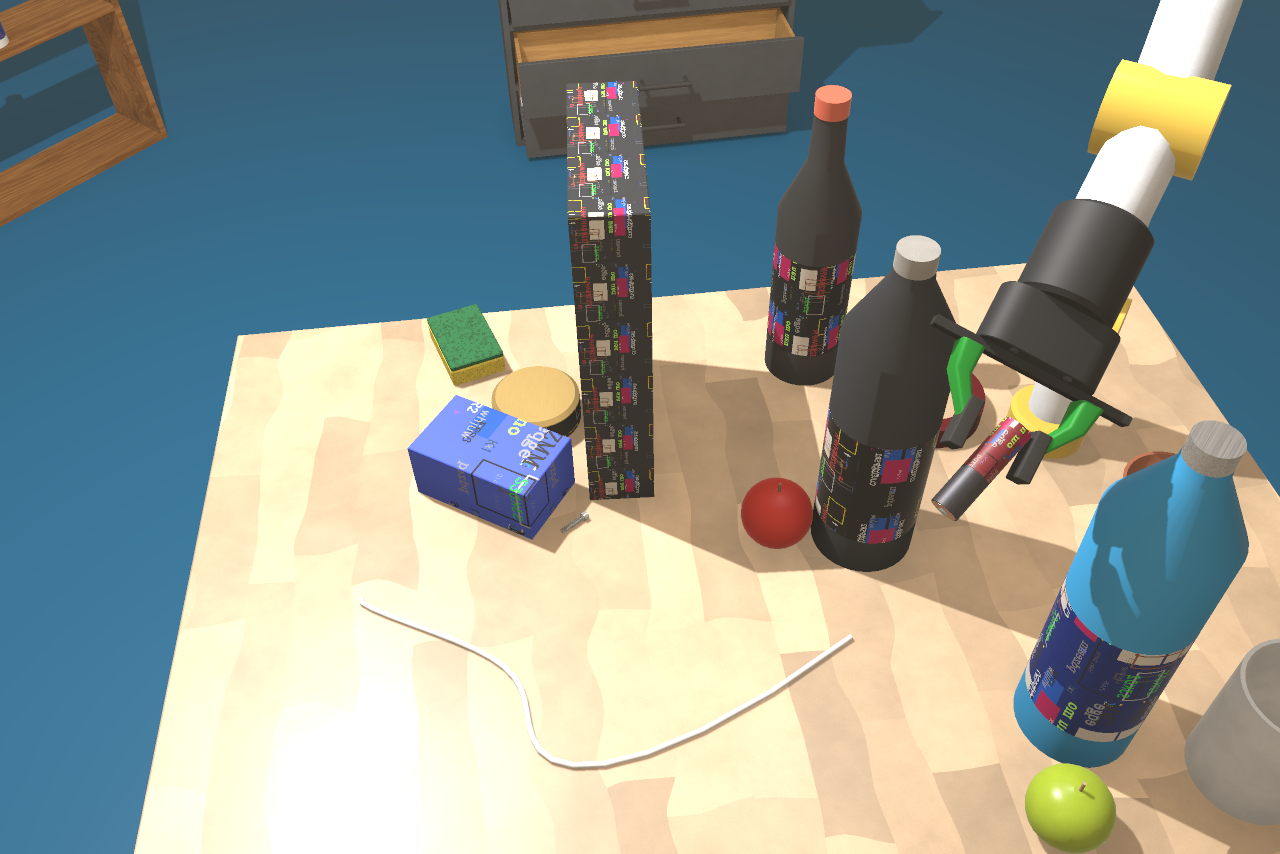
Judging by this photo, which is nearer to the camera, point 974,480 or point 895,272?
point 974,480

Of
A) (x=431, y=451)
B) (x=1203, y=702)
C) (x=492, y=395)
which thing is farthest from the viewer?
(x=492, y=395)

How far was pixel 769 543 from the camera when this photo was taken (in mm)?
934

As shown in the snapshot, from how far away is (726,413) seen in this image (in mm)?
1076

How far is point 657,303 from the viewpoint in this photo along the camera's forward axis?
119.5 centimetres

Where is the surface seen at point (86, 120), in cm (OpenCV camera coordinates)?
(-134.4, -74.4, 265.3)

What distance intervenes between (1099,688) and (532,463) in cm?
48.0

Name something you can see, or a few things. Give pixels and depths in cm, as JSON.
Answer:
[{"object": "sponge", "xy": [466, 344], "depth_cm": 111.4}, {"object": "bottle", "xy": [814, 252], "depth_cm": 98.2}]

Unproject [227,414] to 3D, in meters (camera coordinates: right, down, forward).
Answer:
(-0.411, -0.012, 1.088)

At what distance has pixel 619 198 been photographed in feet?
2.59

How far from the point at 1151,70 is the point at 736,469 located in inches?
20.08

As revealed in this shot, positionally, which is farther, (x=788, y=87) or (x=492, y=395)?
(x=788, y=87)

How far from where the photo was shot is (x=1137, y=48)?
2.81m

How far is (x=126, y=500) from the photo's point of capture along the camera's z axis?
1.81 metres

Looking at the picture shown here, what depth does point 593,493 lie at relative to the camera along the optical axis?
0.99 m

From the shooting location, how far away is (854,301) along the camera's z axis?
3.908 ft

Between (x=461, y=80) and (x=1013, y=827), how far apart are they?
2399 mm

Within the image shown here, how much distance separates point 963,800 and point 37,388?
1.83 m
